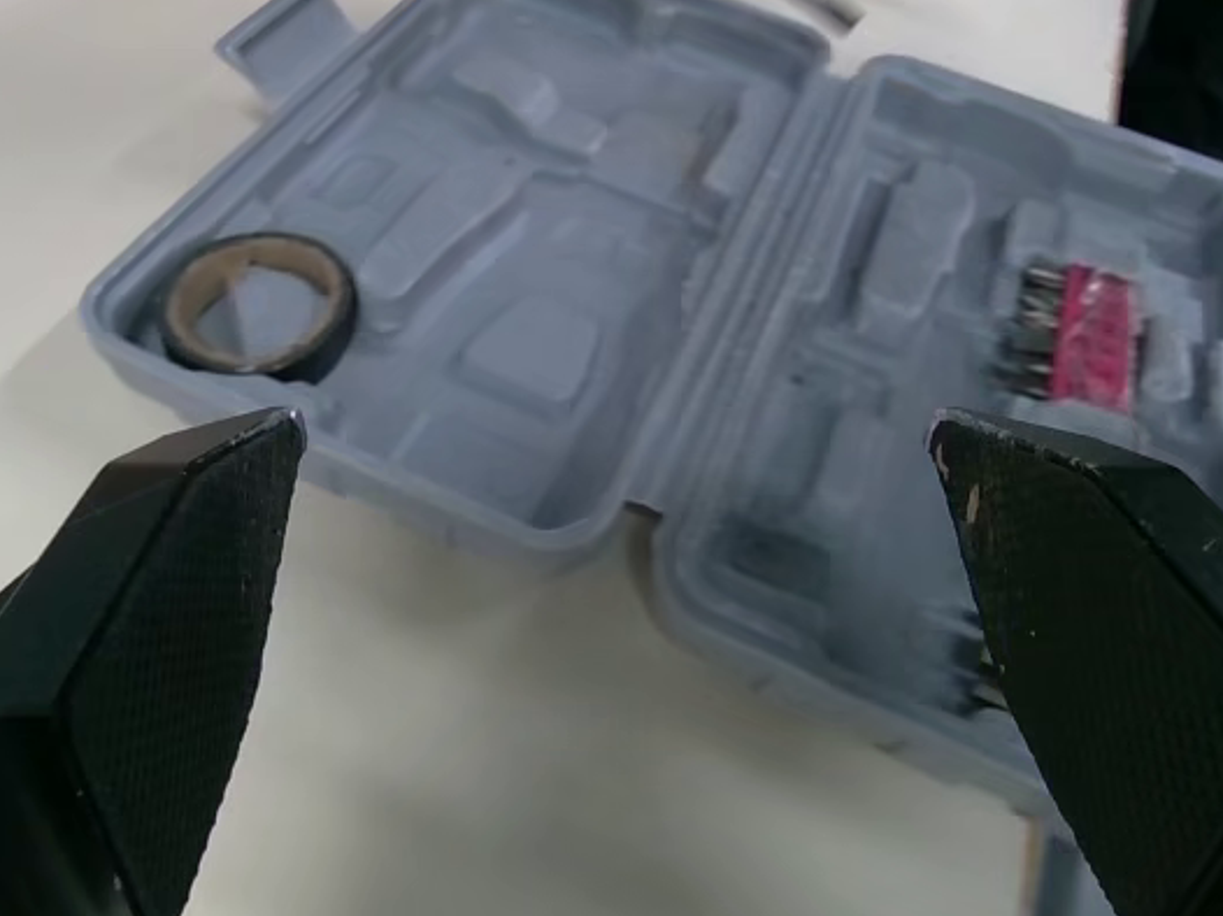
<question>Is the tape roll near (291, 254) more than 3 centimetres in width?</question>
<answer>yep</answer>
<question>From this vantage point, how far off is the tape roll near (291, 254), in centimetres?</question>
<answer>21.5 centimetres</answer>
